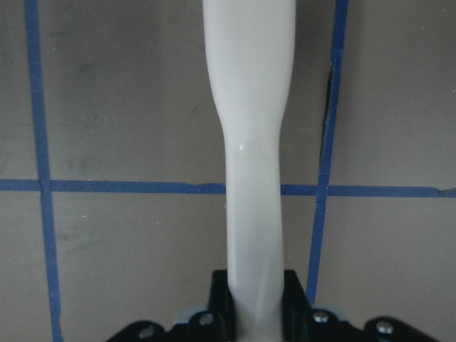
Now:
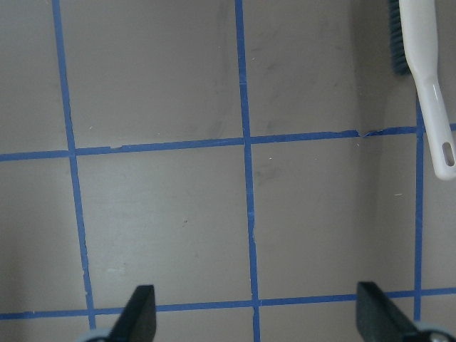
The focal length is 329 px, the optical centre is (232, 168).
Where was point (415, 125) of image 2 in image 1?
[315, 185]
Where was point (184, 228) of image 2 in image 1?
out of view
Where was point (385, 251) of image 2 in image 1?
out of view
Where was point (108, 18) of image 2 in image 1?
out of view
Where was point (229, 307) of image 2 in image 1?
out of view
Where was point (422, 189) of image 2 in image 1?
[318, 279]
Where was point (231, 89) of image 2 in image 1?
[14, 99]
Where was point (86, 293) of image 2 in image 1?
out of view
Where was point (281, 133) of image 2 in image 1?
[101, 179]
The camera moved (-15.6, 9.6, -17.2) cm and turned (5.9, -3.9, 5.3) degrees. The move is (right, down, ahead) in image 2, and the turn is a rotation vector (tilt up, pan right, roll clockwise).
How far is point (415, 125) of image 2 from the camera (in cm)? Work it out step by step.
In image 1: (315, 185)
Lens distortion: small
With the camera's turn undone = (315, 185) rotated by (-5.9, 3.9, -5.3) degrees = (343, 211)
Shift in y = 211 - 125 = 86 px
Pixels from centre = 211 - 168 = 43 px
Depth = (focal length * move down - pixels from centre * move ahead) / shift = (329 * 9.6 - 43 * (-17.2)) / 86 = (3158.4 - (-739.6)) / 86 = 3898 / 86 = 45.3 cm
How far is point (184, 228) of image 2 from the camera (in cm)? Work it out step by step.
In image 1: out of view, so can't triangulate
Depth by eye ≈ 47.4 cm
